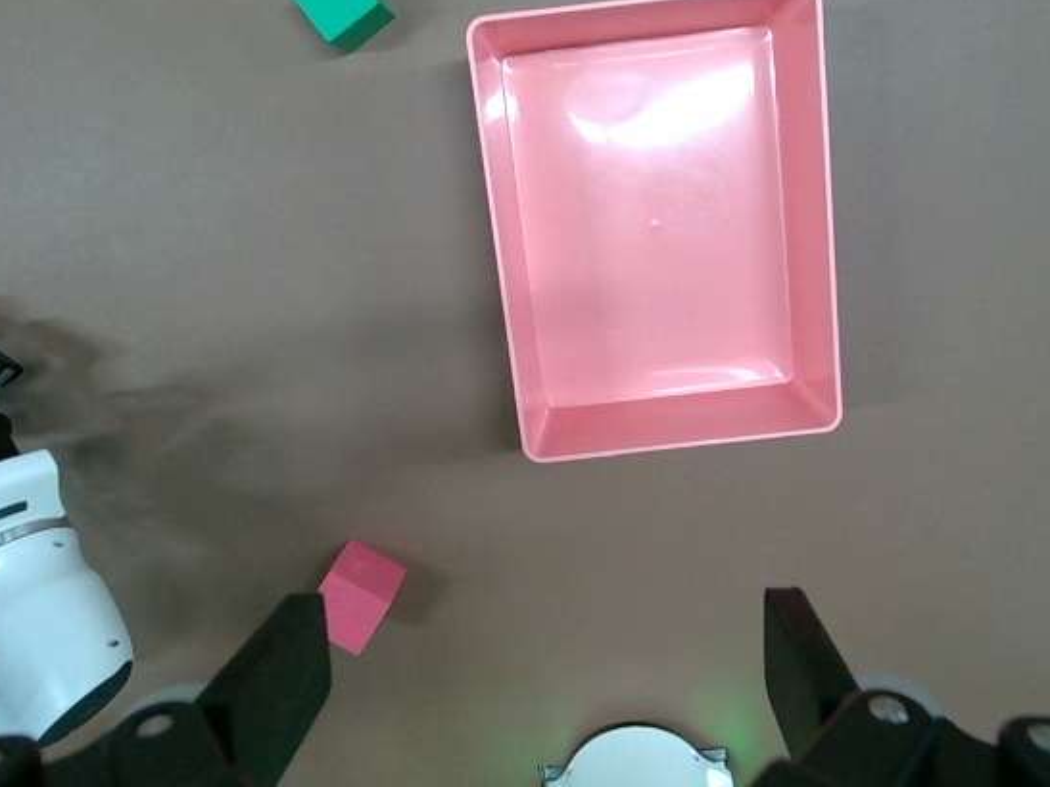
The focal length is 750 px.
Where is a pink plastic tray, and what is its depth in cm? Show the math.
Position in the image: (657, 143)
Edge pixels: (641, 0), (693, 444)
Span in pixels = sqrt((693 - 641)**2 + (444 - 0)**2) = 447 px
Physical span ~ 32.5 cm
Distance from the camera = focal length * physical span / span in pixels = 750 * 32.5 / 447 = 54.5 cm
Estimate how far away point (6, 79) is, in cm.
59.8
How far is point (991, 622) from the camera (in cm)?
70.2
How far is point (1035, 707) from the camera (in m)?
0.72
